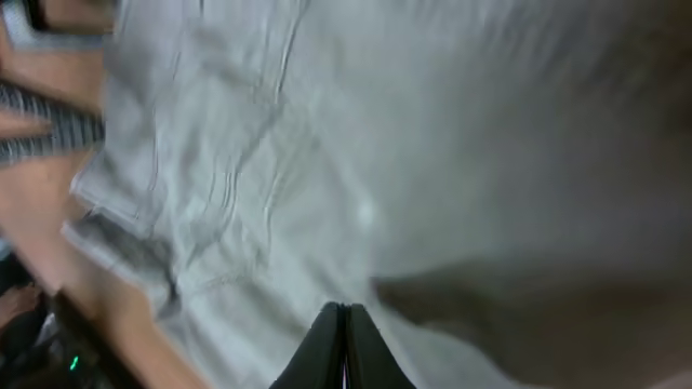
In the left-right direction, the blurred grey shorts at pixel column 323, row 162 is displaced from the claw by 0.7 centimetres left.
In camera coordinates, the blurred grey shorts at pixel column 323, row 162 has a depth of 13.0 centimetres.
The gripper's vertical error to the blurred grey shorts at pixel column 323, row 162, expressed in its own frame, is 2.7 centimetres up.
